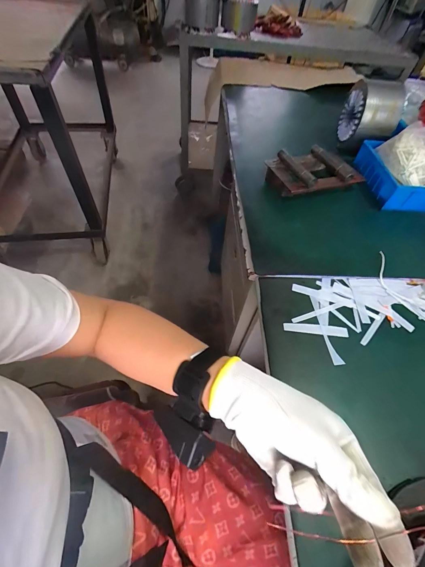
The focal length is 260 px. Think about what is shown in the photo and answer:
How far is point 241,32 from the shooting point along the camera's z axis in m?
1.17

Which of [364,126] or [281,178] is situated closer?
[281,178]

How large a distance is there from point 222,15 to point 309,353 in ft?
4.92

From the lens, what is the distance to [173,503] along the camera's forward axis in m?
0.38

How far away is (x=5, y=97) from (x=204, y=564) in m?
2.82

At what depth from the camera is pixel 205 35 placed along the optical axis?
3.837ft

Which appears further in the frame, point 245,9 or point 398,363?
point 245,9

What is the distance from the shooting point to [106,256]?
4.460ft

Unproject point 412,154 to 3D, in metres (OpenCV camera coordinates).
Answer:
(0.418, -0.270, 0.540)

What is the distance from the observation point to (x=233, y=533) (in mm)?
366

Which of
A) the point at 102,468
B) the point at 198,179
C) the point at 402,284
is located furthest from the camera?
the point at 198,179

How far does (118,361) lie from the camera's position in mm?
308

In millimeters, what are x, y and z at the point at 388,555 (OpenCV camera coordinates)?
(117, 181, 172)

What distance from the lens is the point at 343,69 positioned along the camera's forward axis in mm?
1155

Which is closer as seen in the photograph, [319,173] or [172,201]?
[319,173]

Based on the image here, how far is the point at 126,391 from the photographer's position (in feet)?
2.04

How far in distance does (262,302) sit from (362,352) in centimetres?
16.2

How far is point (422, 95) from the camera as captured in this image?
720 millimetres

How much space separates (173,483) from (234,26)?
64.87 inches

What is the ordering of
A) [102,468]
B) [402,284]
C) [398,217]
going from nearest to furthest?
[102,468] → [402,284] → [398,217]

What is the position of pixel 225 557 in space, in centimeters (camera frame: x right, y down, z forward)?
(1.8, 37.9, 35.7)

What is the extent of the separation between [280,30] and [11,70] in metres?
1.35

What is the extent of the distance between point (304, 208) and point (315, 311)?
26.1 cm
